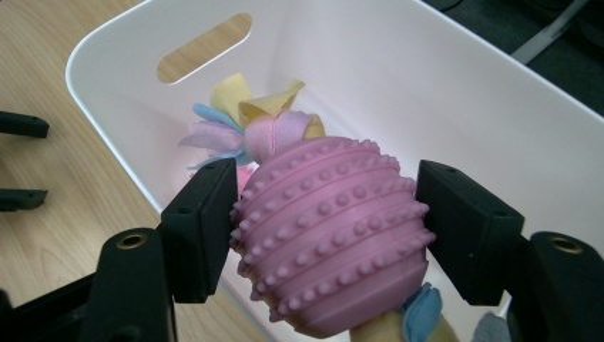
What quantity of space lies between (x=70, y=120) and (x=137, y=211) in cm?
12.8

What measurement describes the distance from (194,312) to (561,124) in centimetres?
27.4

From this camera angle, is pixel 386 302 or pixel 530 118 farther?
pixel 530 118

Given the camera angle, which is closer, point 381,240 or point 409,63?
point 381,240

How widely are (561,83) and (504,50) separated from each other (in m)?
0.255

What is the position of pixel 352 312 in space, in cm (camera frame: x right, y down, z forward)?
(1.2, 3.4, 7.4)

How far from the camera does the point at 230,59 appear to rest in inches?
9.75

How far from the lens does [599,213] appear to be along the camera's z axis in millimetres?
160

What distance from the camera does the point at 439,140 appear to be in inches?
9.35

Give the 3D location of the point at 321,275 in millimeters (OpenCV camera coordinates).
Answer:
(5, 25, 74)

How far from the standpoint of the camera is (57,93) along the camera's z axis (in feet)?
1.059

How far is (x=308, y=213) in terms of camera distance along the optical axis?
3.06 inches

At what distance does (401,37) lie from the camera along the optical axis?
207mm

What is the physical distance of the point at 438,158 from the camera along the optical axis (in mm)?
249

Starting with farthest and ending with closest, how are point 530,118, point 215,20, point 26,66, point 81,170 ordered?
point 26,66
point 81,170
point 215,20
point 530,118

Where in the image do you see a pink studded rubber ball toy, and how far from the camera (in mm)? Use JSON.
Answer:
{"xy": [335, 235], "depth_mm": 73}

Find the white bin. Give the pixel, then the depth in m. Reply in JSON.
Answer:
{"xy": [428, 79], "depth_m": 0.213}

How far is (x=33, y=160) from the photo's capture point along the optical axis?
0.291 meters
